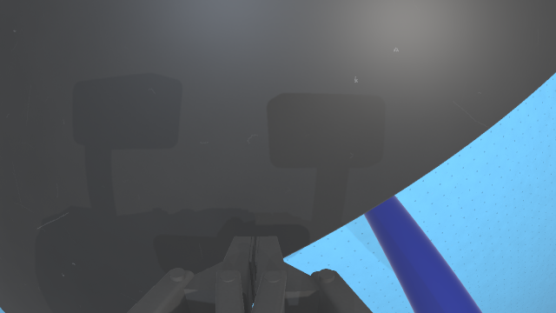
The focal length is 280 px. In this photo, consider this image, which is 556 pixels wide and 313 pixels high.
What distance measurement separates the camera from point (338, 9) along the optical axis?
0.102 metres

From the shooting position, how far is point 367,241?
91.0 centimetres

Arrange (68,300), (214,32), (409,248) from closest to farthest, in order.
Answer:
(214,32) < (68,300) < (409,248)

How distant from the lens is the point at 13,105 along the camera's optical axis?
4.33 inches

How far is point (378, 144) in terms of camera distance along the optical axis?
0.400 feet

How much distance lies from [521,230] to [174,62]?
4.917 feet

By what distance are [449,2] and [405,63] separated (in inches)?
1.56

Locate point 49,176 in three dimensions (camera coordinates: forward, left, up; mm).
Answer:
(125, 130, -11)

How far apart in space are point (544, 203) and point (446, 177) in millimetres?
703

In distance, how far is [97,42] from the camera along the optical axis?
10.3 centimetres

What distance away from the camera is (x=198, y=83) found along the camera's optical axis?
0.367ft

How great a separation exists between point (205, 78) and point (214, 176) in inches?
1.72

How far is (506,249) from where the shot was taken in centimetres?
97.7

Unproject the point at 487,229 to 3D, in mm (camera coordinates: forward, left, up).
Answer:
(925, -873, -305)

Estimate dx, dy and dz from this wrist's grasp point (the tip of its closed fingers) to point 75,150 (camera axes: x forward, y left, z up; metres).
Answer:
(0.018, 0.097, 0.041)

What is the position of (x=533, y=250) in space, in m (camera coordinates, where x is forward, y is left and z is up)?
(1.002, -1.352, -0.498)

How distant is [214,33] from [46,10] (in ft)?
0.309

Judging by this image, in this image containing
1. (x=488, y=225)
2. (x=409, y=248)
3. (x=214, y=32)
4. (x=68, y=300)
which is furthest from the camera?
(x=488, y=225)

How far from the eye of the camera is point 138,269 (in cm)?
14.5

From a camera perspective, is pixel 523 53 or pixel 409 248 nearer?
pixel 523 53

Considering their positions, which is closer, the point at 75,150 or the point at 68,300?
the point at 75,150

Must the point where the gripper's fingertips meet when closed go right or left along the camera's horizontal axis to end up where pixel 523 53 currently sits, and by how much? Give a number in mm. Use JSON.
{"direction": "right", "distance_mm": 141}

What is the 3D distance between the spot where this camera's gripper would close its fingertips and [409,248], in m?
0.428

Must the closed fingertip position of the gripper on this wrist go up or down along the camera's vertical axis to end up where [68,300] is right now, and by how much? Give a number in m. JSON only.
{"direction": "down", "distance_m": 0.076}

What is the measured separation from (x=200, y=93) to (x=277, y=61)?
35mm

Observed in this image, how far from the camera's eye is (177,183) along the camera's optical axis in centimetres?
12.7

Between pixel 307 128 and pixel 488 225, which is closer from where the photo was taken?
pixel 307 128
